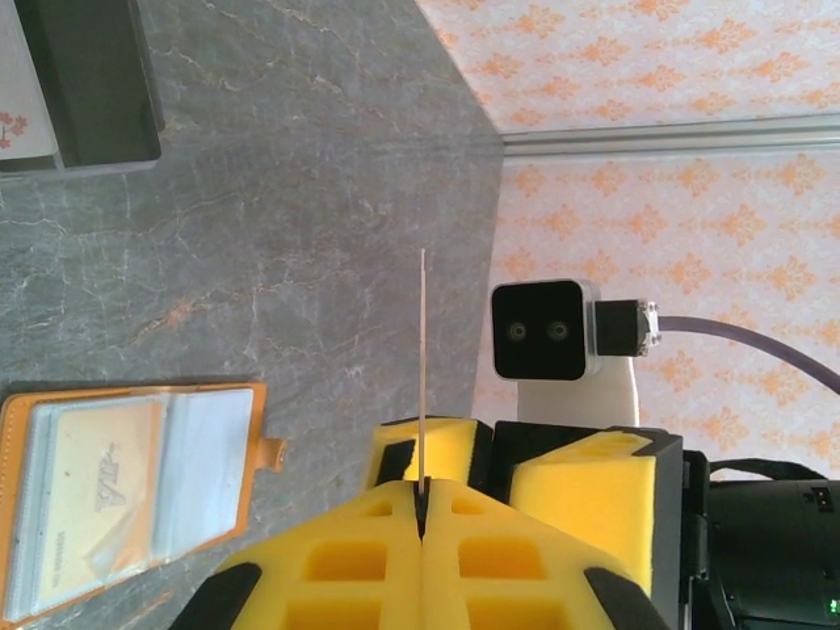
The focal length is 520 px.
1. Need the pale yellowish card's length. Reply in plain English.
0.087 m.
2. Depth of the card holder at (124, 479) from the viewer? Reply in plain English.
Looks like 0.262 m.
